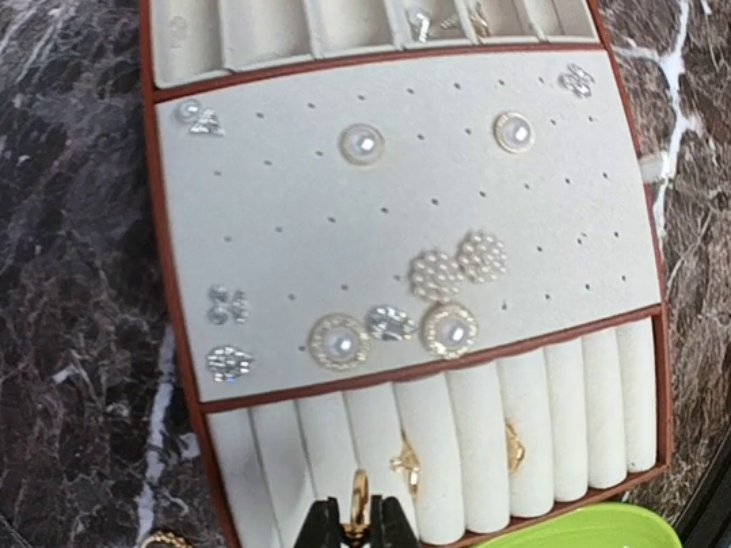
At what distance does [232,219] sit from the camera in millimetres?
122

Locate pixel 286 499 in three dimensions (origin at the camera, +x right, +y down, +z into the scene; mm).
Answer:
(-23, 66, 125)

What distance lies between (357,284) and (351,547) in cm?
6.7

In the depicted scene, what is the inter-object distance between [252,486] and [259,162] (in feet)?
0.304

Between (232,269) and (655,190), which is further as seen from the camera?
(655,190)

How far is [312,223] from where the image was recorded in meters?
0.124

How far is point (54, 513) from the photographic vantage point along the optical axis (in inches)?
5.39

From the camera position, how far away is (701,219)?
162 mm

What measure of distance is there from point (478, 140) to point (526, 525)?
122mm

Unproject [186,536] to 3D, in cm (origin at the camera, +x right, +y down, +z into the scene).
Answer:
(-6.4, 9.6, 14.2)

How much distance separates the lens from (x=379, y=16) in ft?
0.438

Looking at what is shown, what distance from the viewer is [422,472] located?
0.128 m

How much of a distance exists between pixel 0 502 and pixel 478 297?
0.201 metres

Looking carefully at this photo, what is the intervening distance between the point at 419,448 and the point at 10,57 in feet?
0.689

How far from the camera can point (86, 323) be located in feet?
0.457

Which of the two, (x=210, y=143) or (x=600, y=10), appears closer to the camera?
(x=210, y=143)

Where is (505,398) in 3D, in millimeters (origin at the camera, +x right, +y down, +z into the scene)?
(41, 37, 131)

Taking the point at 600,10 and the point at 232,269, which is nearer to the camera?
the point at 232,269

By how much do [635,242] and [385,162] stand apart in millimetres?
84

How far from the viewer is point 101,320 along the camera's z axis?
140 mm

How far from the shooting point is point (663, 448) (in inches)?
5.38
